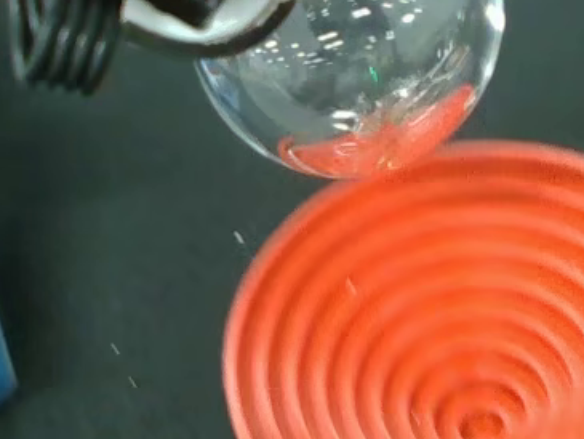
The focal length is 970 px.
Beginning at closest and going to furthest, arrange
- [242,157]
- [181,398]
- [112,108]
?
[181,398], [242,157], [112,108]

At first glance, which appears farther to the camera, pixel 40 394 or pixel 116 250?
pixel 116 250

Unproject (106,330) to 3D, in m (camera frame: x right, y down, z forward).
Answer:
(-0.053, 0.032, 0.275)

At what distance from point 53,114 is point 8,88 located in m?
0.028

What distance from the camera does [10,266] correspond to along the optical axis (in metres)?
0.302

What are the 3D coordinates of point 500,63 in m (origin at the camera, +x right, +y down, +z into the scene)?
(0.065, -0.049, 0.311)

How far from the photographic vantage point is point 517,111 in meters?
0.295

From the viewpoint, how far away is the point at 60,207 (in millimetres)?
315

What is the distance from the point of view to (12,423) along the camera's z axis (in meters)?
0.261

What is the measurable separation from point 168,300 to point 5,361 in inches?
1.86

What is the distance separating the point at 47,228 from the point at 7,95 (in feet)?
0.251

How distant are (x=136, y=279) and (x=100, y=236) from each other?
0.080 feet

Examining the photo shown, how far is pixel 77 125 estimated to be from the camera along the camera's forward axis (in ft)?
1.120

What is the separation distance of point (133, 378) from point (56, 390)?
2.2 centimetres

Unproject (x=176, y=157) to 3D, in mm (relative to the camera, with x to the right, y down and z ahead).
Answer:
(-37, -20, 318)

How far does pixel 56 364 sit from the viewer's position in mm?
272

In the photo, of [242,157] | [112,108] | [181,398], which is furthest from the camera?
[112,108]

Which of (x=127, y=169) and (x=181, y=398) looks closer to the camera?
(x=181, y=398)

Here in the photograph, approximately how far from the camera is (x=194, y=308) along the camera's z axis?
0.896 feet

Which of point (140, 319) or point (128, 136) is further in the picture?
point (128, 136)

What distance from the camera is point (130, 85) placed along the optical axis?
350 mm

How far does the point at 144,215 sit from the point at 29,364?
0.192 ft

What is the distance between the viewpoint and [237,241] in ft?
0.941
